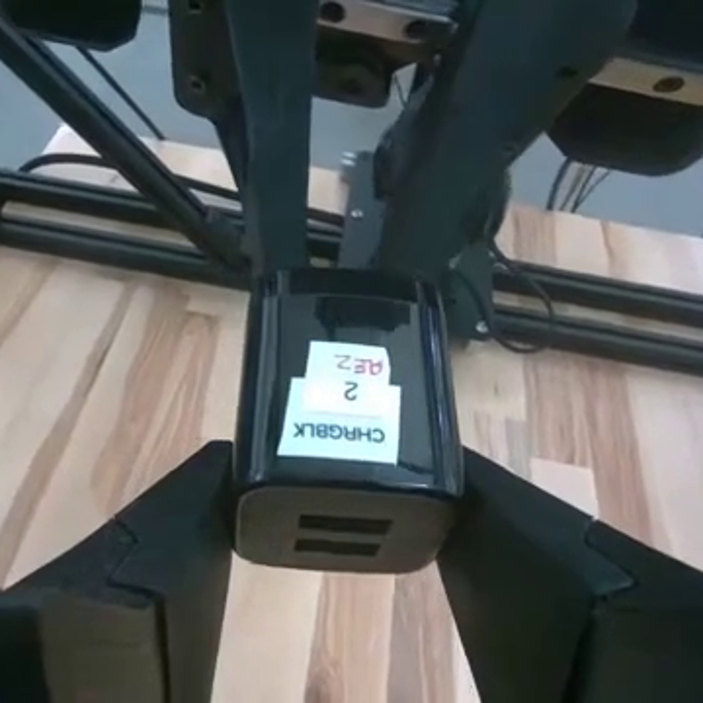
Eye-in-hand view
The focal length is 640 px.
Operator: how long the small black charger block in real life
Give it in centimetres.
Robot: 4.7 cm
Operator: How far should the jaws open to grab the small black charger block, in centimetres?
Robot: 3.0 cm
